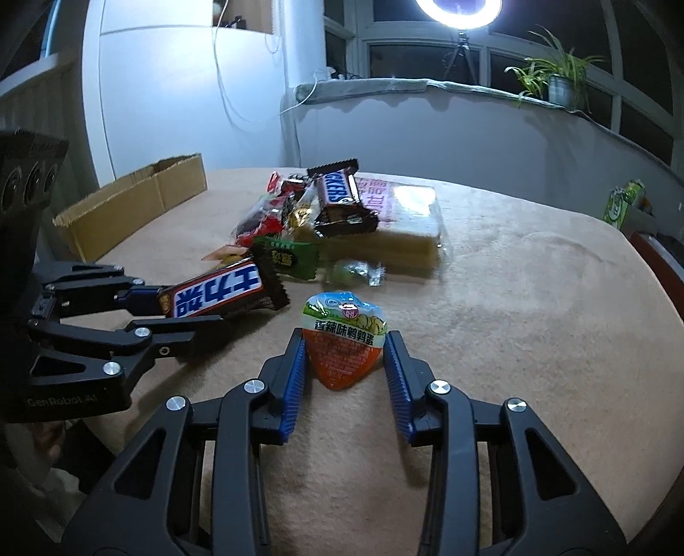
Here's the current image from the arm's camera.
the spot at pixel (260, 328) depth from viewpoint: 141 millimetres
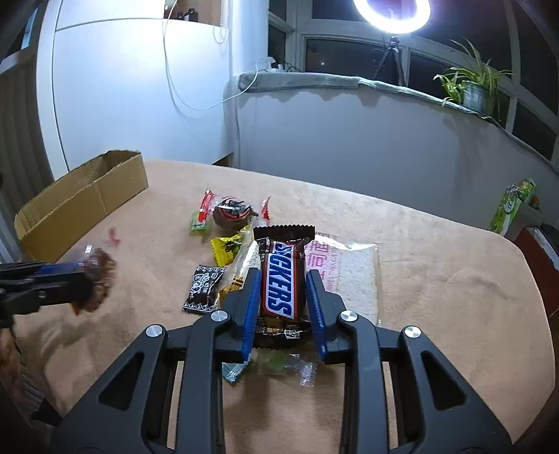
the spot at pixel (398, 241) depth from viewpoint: 224 millimetres
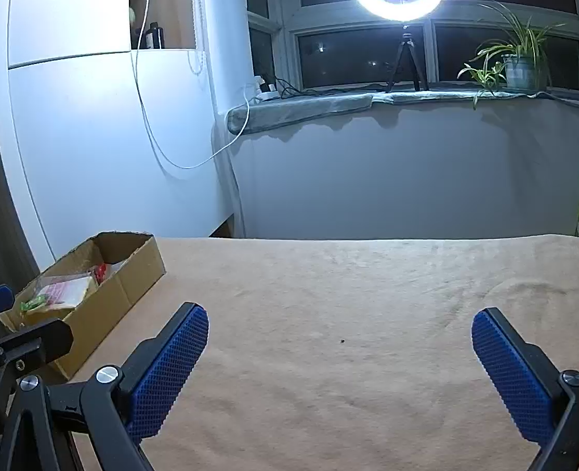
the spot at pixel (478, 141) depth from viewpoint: 700 millimetres
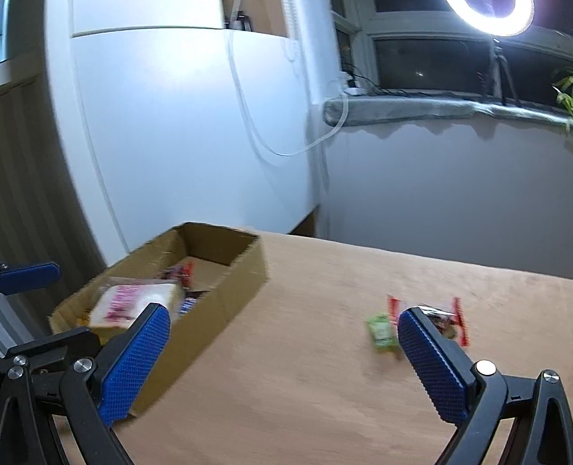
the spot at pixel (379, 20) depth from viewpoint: 1048 millimetres
